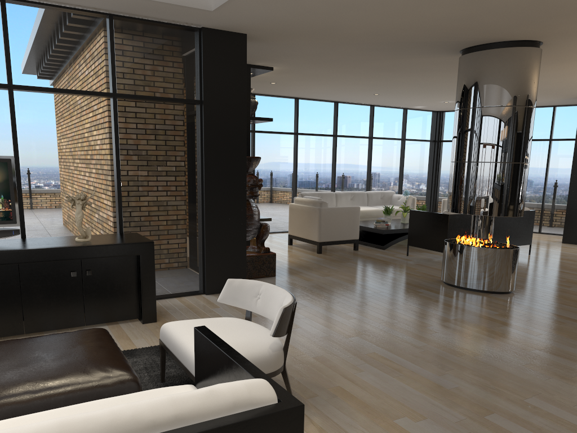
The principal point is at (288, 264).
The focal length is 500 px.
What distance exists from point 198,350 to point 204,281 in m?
3.43

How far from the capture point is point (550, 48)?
5506mm

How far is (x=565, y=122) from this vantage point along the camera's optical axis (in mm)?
10512

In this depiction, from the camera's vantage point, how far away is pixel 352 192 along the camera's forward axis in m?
10.8

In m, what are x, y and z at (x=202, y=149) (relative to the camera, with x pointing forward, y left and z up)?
(5.18, 0.90, 1.20)

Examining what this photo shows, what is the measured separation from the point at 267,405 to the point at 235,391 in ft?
0.34

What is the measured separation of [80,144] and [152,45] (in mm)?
1185

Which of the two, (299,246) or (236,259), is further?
(299,246)

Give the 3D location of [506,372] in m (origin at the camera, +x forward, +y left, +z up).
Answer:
(3.55, -1.55, -0.77)

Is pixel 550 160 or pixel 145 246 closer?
pixel 145 246

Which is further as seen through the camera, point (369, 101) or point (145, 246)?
point (369, 101)

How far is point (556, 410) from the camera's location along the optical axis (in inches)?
118

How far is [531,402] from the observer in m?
3.10

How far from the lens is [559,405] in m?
3.08

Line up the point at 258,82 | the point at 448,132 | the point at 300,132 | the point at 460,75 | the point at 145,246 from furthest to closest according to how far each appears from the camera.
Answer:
1. the point at 448,132
2. the point at 300,132
3. the point at 258,82
4. the point at 460,75
5. the point at 145,246

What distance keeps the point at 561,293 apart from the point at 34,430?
19.7 feet

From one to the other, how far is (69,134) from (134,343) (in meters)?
2.08

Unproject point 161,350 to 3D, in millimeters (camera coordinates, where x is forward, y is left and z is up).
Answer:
(3186, 810, -555)

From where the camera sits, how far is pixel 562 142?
1060 cm

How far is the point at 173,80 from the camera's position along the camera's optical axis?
4960 mm

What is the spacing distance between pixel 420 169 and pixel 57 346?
10.9 meters

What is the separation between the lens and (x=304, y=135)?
10302 mm

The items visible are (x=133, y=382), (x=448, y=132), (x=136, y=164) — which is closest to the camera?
(x=133, y=382)
